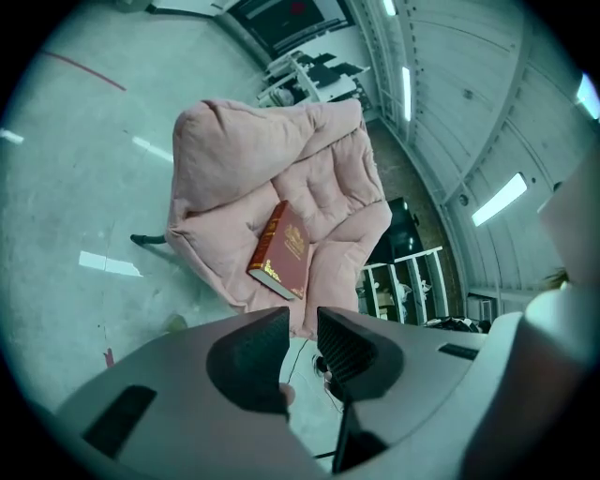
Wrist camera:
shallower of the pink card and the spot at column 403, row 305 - Not visible.
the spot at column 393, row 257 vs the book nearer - The book.
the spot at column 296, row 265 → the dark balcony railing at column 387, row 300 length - Not in frame.
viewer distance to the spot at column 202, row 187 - 6.3 inches.
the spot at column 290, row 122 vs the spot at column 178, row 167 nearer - The spot at column 178, row 167.
